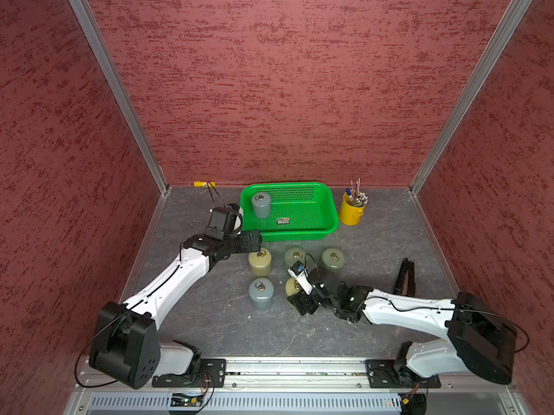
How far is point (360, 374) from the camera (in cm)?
76.7
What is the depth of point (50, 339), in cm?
65.1
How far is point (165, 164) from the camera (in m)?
1.177
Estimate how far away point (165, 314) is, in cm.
47.8
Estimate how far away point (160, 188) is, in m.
1.245
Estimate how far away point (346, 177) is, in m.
1.234
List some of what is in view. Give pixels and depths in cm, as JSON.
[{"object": "aluminium base rail", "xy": [276, 385], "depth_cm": 74.6}, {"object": "green plastic basket", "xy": [300, 211], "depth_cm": 114.4}, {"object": "yellow metal pencil bucket", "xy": [350, 214], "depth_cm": 104.8}, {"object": "black stapler", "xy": [405, 286], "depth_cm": 91.5}]
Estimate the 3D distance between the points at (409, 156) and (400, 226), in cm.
30.9
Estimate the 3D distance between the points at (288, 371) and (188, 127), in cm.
92.2
